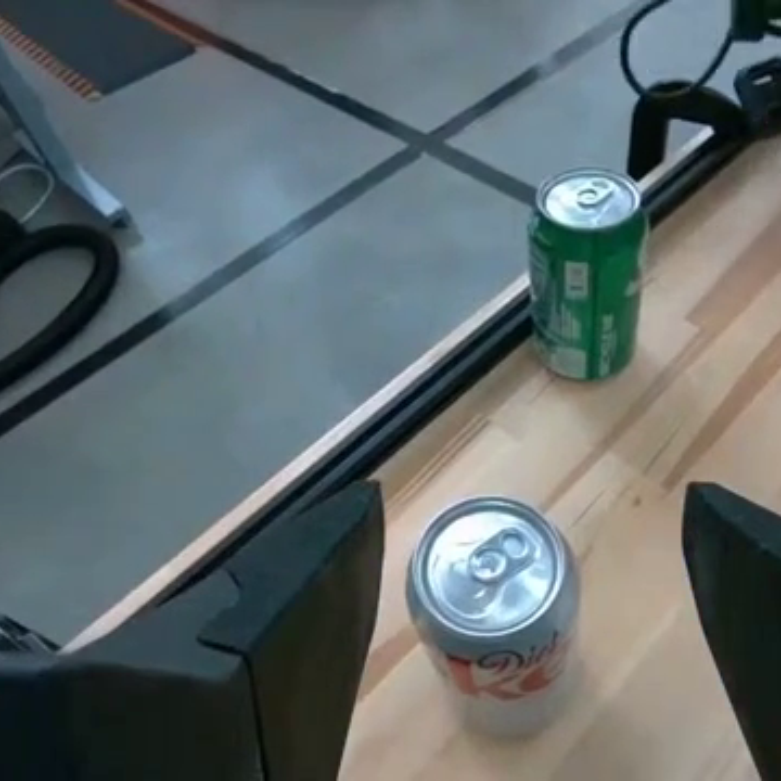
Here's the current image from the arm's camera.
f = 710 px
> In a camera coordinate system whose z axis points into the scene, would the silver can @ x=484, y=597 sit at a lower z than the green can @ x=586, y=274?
yes
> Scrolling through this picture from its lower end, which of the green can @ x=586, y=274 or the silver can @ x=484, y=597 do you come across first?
the silver can
